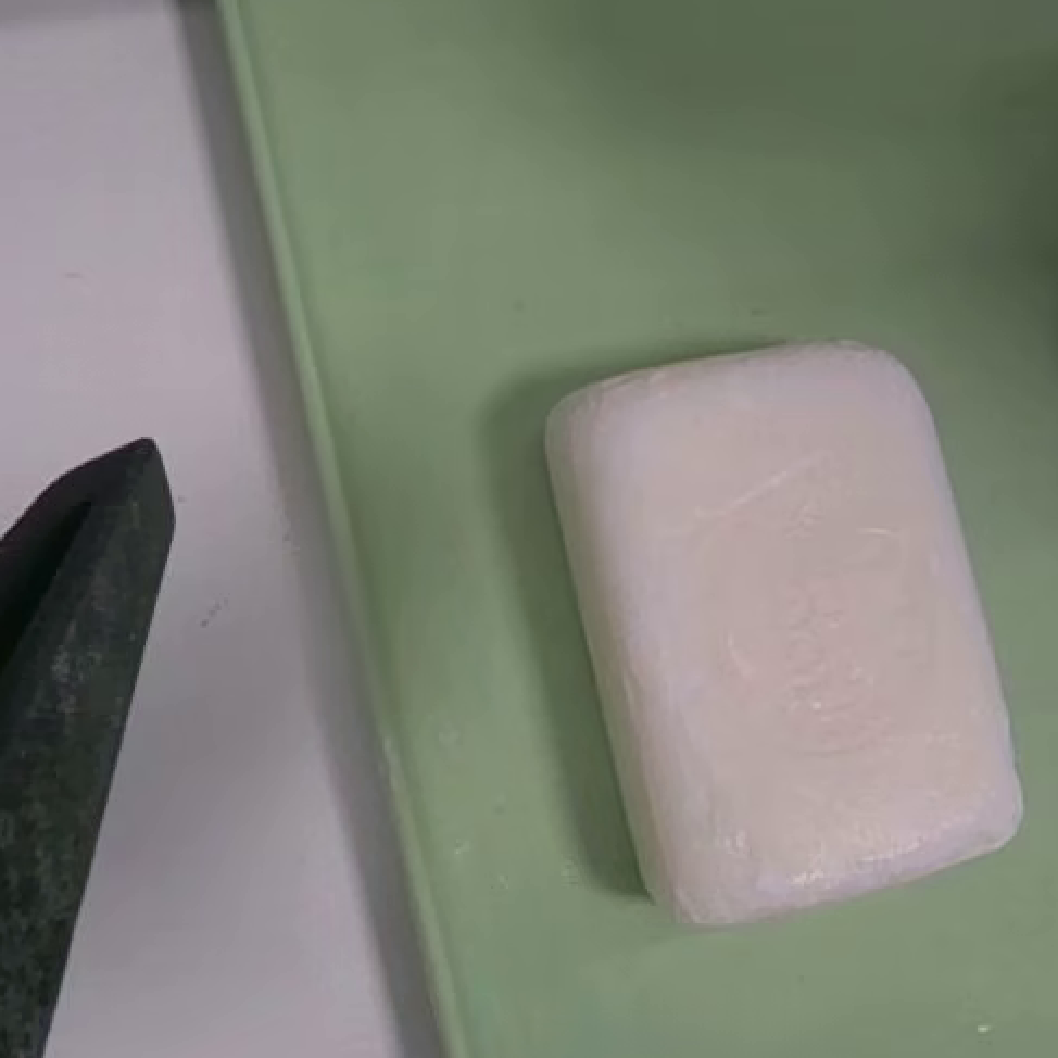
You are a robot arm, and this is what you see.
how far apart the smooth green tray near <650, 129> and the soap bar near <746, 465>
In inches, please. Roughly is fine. 3 inches.
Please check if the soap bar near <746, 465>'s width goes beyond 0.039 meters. Yep.
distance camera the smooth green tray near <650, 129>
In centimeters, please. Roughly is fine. 25 centimeters.
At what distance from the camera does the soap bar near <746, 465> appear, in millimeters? 218 millimeters.
